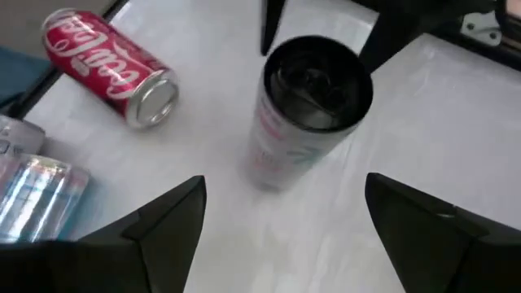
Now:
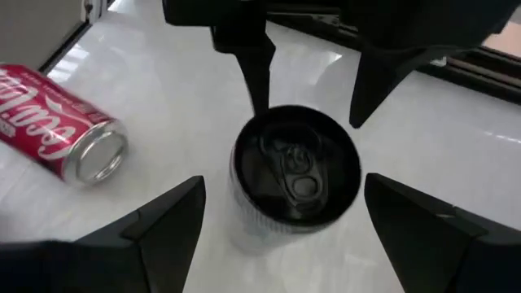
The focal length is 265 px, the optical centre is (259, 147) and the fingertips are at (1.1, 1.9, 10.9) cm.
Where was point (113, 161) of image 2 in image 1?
[165, 107]
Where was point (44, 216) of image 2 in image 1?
[105, 151]
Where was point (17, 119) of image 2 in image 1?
[90, 60]
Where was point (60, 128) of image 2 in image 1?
[126, 71]
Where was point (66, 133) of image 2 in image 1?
[131, 76]
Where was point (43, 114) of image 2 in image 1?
[112, 58]
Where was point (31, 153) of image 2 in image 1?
[100, 92]
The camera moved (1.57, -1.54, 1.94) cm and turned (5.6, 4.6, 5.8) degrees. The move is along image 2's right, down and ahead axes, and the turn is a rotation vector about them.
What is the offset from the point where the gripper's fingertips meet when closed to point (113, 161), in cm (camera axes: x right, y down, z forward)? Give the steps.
Same point in image 1: (165, 107)
Lens distortion: small
With the camera's turn undone = (165, 107) rotated by (-5.6, -4.6, -5.8) degrees = (139, 143)
Parallax in x = 139 - 113 = 26 px
Pixels from centre = 139 - 259 = -120 px
Depth = (focal length * move right - pixels from centre * move ahead) / parallax = (265 * 1.57 - (-120) * 1.94) / 26 = (416.05 - (-232.8)) / 26 = 648.85 / 26 = 25.0 cm
Right of the camera = (x - centre x) * depth / focal length = (113 - 259) * 25.0 / 265 = -13.8 cm
Down from the camera = (y - centre y) * depth / focal length = (161 - 147) * 25.0 / 265 = 1.3 cm
Offset = (right, down, depth) - fingertips = (-13.8, 1.3, 25.0) - (1.1, 1.9, 10.9) = (-14.9, -0.6, 14.1) cm
Between the fingers? no
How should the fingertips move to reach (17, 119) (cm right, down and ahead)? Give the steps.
Same point in image 1: (90, 60)
Lens distortion: small
With the camera's turn undone = (90, 60) rotated by (-5.6, -4.6, -5.8) degrees = (56, 103)
Parallax in x = 56 - 17 = 39 px
Pixels from centre = 56 - 259 = -203 px
Depth = (focal length * move right - pixels from centre * move ahead) / parallax = (265 * 1.57 - (-203) * 1.94) / 39 = (416.05 - (-393.82)) / 39 = 809.87 / 39 = 20.8 cm
Right of the camera: about -19.2 cm
Down from the camera: about -2.2 cm
Offset = (right, down, depth) - fingertips = (-19.2, -2.2, 20.8) - (1.1, 1.9, 10.9) = (-20.3, -4.1, 9.9) cm
Between the fingers? no
